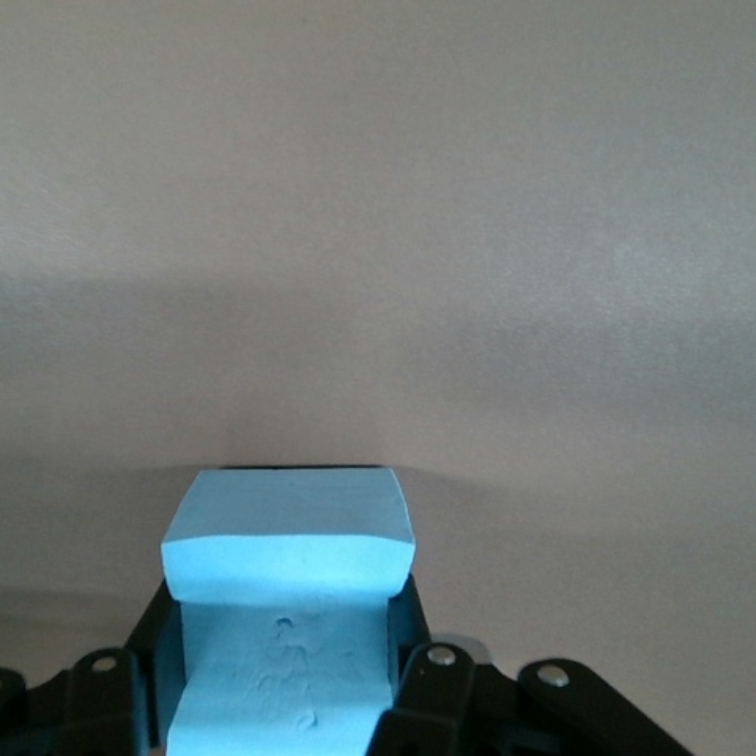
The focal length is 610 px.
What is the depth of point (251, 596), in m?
0.142
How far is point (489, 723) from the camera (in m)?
0.104
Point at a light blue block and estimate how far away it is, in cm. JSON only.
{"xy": [287, 563], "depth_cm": 13.9}
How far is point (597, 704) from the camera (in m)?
0.098
